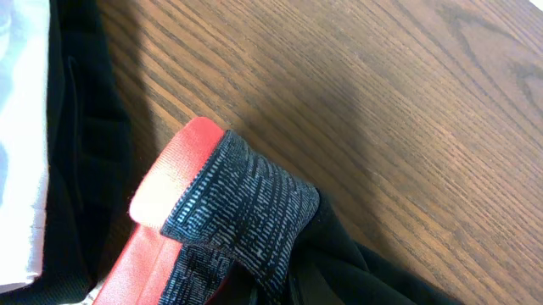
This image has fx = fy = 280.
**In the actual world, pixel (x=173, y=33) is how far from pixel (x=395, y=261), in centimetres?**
21.7 cm.

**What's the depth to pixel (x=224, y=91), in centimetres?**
18.7 cm.

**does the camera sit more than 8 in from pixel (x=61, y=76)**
No.

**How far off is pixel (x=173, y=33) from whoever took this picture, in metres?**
0.190 m.

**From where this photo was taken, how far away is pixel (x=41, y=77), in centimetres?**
10.0 cm.

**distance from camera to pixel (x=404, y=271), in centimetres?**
18.0 cm.

